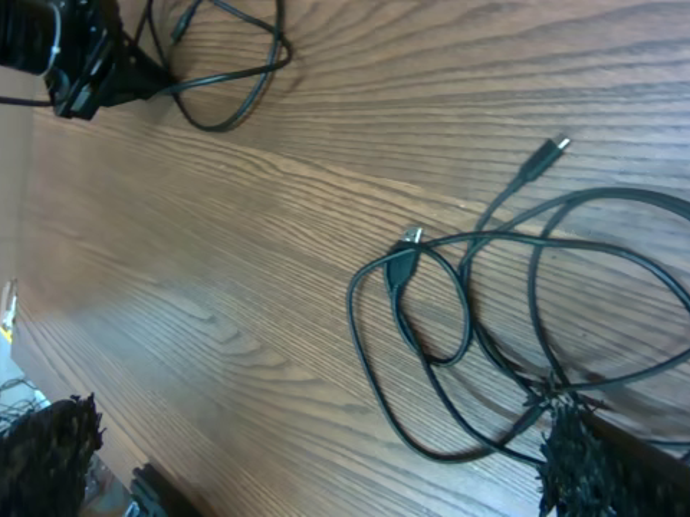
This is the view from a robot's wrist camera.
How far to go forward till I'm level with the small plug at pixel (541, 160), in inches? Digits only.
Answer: 7.4
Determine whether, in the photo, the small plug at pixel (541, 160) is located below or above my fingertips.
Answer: above
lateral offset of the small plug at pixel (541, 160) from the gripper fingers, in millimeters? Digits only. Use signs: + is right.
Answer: +120
